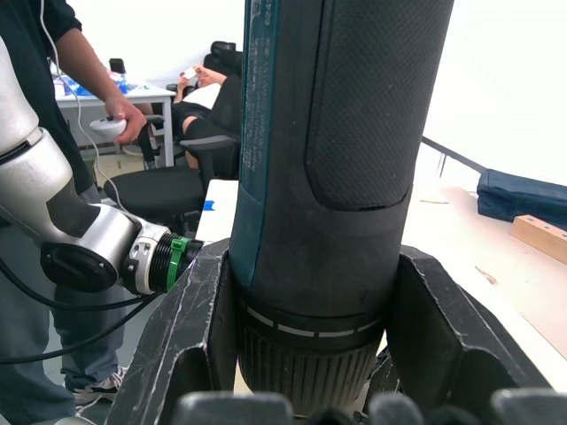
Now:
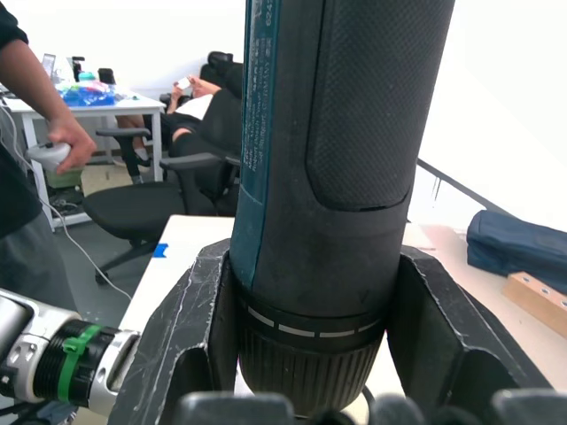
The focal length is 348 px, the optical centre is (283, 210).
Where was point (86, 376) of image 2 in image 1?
hidden
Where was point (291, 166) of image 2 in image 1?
on the gripper
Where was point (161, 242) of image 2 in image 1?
[208, 200]
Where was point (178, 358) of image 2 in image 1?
on the gripper
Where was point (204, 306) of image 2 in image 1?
on the gripper
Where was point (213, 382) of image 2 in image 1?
on the gripper
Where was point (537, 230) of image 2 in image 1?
[539, 183]
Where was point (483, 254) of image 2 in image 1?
[492, 204]
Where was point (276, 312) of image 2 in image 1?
on the gripper
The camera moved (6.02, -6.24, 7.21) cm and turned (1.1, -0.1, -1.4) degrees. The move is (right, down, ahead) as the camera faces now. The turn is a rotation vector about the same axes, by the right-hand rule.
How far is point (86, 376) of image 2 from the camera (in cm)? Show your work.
Match in image 1: hidden, so can't triangulate
Estimated depth ~ 23.2 cm
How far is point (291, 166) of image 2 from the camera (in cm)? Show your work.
Match in image 1: it moves with the camera, so can't triangulate
Estimated depth ~ 6.1 cm
